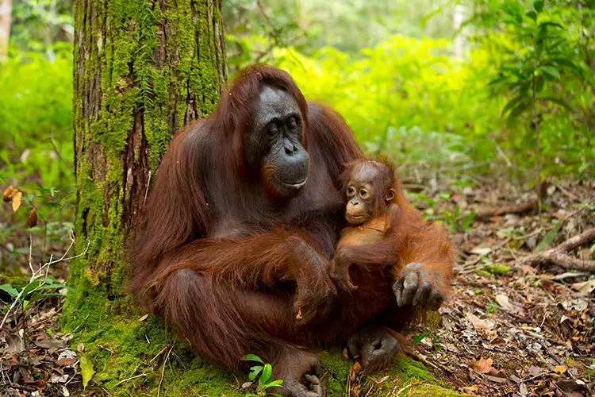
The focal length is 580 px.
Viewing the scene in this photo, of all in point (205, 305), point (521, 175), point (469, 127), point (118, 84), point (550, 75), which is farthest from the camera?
point (469, 127)

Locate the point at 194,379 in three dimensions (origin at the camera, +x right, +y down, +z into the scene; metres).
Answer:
(-0.55, 0.98, 3.13)

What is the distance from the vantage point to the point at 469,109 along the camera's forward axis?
25.1 feet

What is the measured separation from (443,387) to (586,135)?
3222 mm

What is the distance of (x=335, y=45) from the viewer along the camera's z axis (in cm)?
2139

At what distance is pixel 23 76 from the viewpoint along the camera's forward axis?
795 centimetres

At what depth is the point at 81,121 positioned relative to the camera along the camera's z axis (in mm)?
3609

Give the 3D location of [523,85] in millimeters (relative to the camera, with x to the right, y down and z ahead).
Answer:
(1950, -973, 5012)

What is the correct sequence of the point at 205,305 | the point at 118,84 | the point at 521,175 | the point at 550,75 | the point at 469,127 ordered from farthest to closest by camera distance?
the point at 469,127 → the point at 521,175 → the point at 550,75 → the point at 118,84 → the point at 205,305

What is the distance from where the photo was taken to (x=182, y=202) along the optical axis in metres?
3.21

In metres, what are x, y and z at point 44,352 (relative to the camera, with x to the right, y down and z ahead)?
(-1.44, 0.87, 3.32)

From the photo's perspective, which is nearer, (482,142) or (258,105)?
(258,105)

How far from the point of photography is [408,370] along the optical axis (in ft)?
10.3

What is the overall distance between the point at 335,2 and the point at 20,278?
1974 cm

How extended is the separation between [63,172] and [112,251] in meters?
3.18

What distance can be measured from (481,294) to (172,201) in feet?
8.03

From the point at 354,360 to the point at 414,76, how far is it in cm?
560

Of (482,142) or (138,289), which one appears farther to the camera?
(482,142)

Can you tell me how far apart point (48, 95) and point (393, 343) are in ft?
19.4

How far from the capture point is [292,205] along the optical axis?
342cm

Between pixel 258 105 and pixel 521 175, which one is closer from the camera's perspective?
pixel 258 105

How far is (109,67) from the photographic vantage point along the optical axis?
3.49m

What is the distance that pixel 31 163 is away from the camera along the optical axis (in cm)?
689
